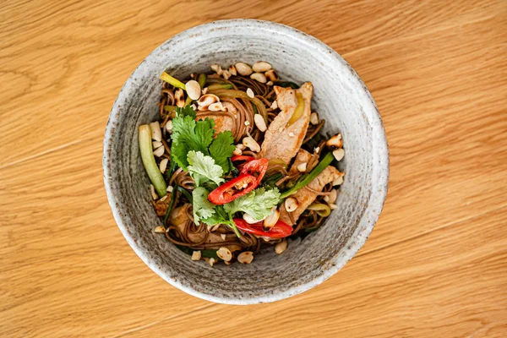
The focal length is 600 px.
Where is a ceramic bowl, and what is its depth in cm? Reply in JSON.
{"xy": [329, 103], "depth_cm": 39.6}
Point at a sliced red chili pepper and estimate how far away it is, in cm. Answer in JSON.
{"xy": [260, 231], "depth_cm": 38.3}
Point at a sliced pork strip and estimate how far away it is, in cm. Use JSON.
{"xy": [279, 129], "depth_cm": 39.3}
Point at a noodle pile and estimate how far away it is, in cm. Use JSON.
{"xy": [238, 133], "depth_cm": 39.2}
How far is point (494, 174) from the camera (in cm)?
45.1
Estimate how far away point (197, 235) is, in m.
0.401
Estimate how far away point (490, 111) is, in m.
0.448
